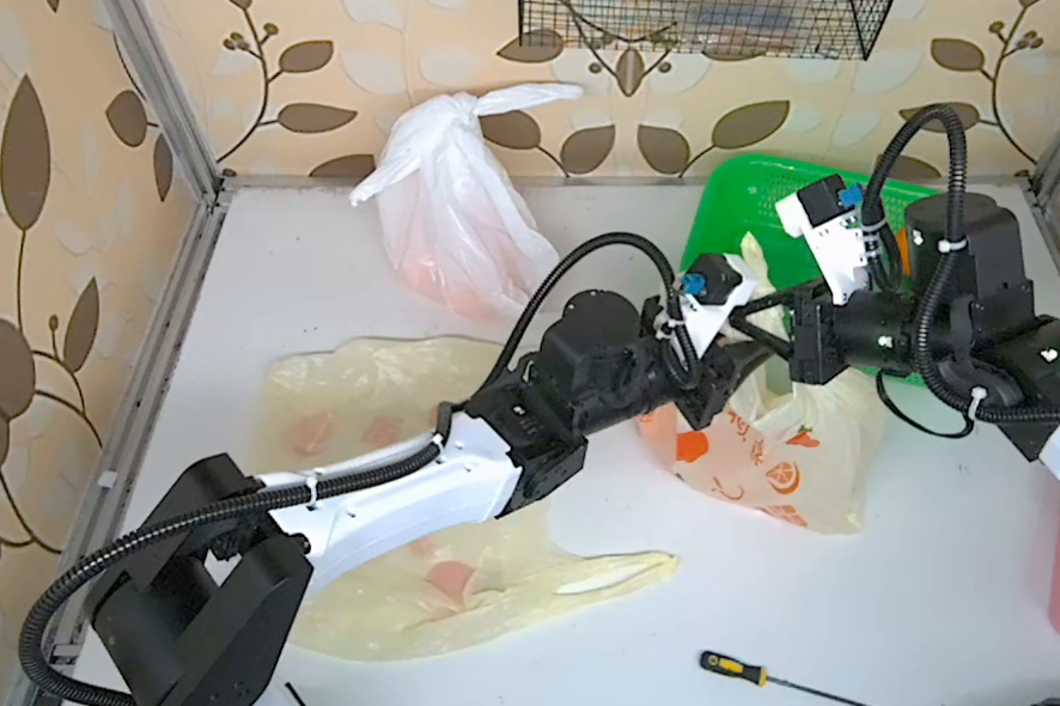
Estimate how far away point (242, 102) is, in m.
1.160
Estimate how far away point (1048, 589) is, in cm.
87.6
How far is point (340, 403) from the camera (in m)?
0.989
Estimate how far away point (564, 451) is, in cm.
63.0
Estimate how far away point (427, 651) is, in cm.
83.3
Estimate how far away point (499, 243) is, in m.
1.025
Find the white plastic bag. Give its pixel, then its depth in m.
(464, 237), 1.002 m
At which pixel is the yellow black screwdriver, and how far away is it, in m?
(729, 665), 0.820 m
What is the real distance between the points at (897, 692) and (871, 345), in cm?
39.4
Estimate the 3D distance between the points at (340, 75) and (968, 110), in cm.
83.1
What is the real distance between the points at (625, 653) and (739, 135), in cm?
68.8
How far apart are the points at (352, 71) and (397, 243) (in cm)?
24.1
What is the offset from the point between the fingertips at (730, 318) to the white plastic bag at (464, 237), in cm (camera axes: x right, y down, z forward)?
-25.4, -7.8, 27.0
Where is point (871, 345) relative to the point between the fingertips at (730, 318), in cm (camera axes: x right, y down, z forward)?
8.3, 1.3, -10.2
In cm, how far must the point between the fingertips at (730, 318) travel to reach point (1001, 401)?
24.4
